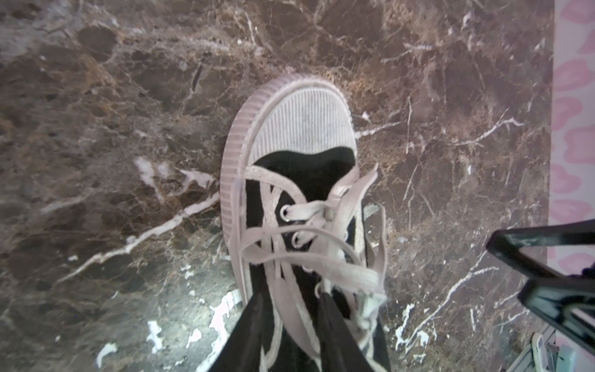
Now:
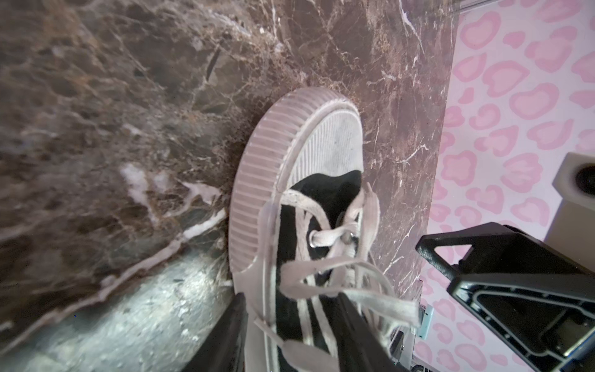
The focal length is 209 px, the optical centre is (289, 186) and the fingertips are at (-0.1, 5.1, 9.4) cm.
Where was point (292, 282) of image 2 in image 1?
[246, 245]
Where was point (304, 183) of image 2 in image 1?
[271, 161]
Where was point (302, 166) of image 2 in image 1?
[262, 144]
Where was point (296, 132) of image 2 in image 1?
[255, 115]
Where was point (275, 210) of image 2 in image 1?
[240, 185]
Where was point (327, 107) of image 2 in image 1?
[287, 88]
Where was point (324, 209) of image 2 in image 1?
[298, 185]
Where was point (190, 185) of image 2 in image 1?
[186, 172]
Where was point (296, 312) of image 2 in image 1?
[265, 279]
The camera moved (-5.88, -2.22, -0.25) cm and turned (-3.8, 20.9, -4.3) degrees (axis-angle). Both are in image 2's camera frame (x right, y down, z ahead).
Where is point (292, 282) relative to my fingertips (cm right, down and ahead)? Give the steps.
Match in image 1: (246, 245)
Lens distortion: small
Without the rotation = (246, 245) rotated by (3.8, -20.9, 4.3) degrees = (153, 231)
Disparity in x = 153 - 292 = -139 px
Pixels from centre = 153 - 289 = -136 px
Depth = (focal length * move right - pixels from centre * move ahead) / disparity = (209 * (-5.88) - (-136) * (-0.25)) / (-139) = (-1228.92 - 34) / (-139) = -1262.92 / (-139) = 9.1 cm
Right of the camera: about 0.2 cm
Down from the camera: about 3.9 cm
Offset = (right, down, depth) - fingertips = (0.2, 3.9, 9.1) - (-0.1, 5.1, 9.4) = (0.3, -1.2, -0.3) cm
Would closing now pinch that exact spot? maybe
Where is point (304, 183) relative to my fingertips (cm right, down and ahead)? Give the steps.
Match in image 1: (271, 161)
Lens distortion: small
Without the rotation = (271, 161) rotated by (3.8, -20.9, 4.3) degrees = (190, 139)
Disparity in x = 190 - 304 = -114 px
Pixels from centre = 190 - 289 = -99 px
Depth = (focal length * move right - pixels from centre * move ahead) / disparity = (209 * (-5.88) - (-99) * (-0.25)) / (-114) = (-1228.92 - 24.75) / (-114) = -1253.67 / (-114) = 11.0 cm
Right of the camera = (x - centre x) * depth / focal length = (304 - 289) * 11.0 / 209 = 0.8 cm
Down from the camera = (y - centre y) * depth / focal length = (183 - 186) * 11.0 / 209 = -0.2 cm
Offset = (right, down, depth) - fingertips = (0.8, -0.2, 11.0) - (-0.1, 5.1, 9.4) = (0.9, -5.3, 1.6) cm
Would closing now pinch that exact spot? no
